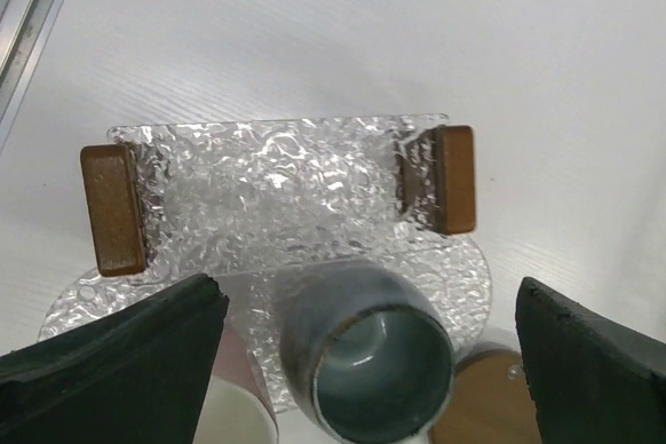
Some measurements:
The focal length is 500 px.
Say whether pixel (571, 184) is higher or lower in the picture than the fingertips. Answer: higher
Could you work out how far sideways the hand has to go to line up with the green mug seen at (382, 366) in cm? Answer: right: 0.5 cm
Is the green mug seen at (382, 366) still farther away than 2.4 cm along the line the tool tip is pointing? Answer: yes
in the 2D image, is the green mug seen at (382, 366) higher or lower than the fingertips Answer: lower
